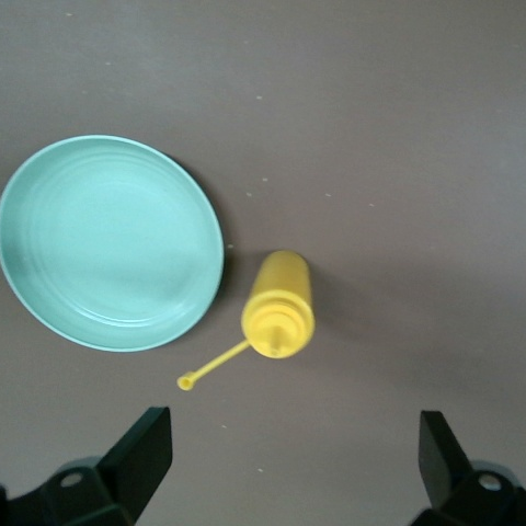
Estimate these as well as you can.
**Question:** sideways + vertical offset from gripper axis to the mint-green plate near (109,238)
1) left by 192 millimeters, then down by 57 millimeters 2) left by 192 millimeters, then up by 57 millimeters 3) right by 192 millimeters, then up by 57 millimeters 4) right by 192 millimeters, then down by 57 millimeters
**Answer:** 2

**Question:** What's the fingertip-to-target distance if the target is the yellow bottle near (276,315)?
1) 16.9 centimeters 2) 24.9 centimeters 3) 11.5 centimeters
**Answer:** 3

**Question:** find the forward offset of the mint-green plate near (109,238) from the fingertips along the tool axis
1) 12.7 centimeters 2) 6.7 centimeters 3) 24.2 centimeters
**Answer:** 3

